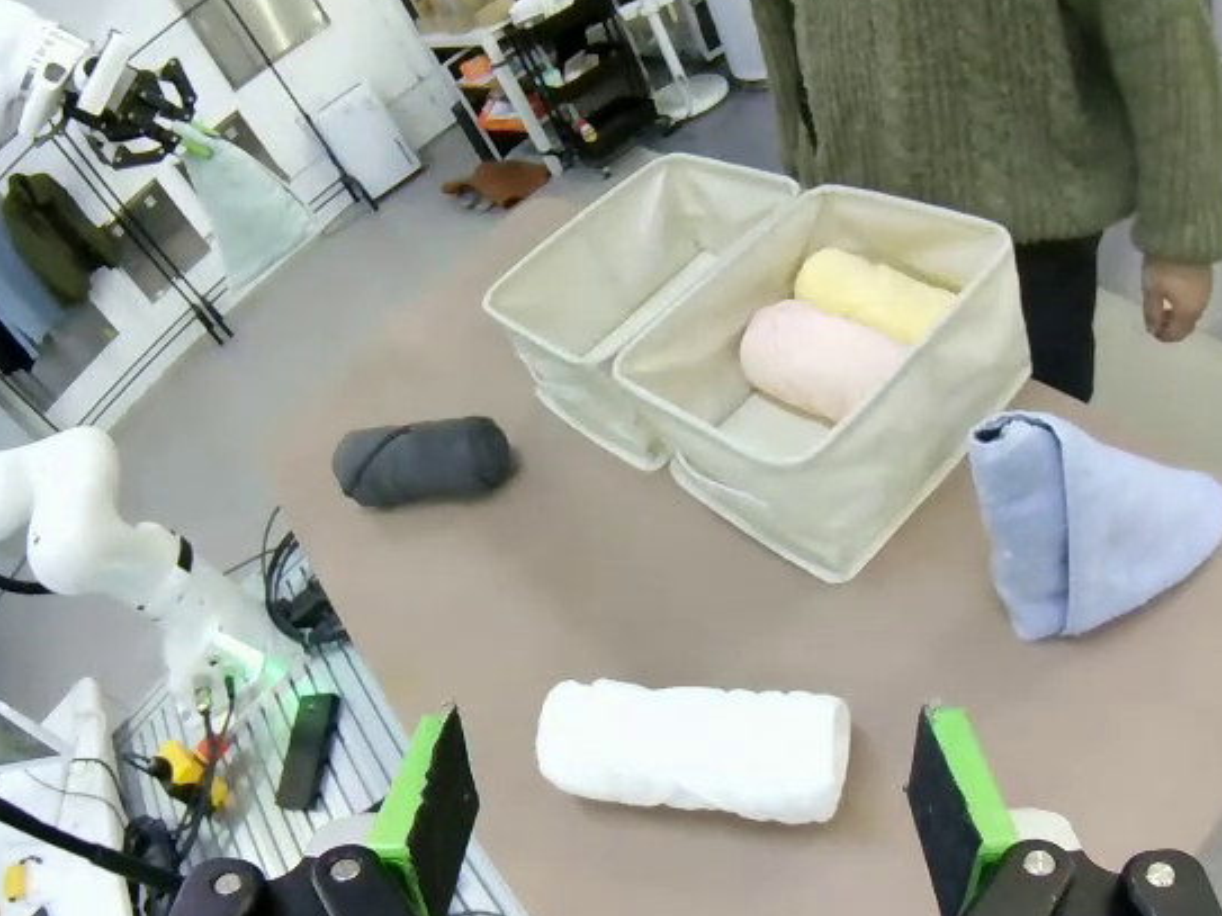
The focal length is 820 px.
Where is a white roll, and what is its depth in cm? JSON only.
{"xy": [759, 757], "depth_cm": 47.4}
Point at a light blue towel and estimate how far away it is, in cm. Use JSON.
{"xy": [1094, 527], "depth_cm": 44.4}
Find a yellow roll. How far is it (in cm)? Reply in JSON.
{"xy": [849, 286], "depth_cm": 69.0}
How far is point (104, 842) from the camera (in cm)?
83.8
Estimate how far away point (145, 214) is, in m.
3.377
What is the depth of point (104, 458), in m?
0.801
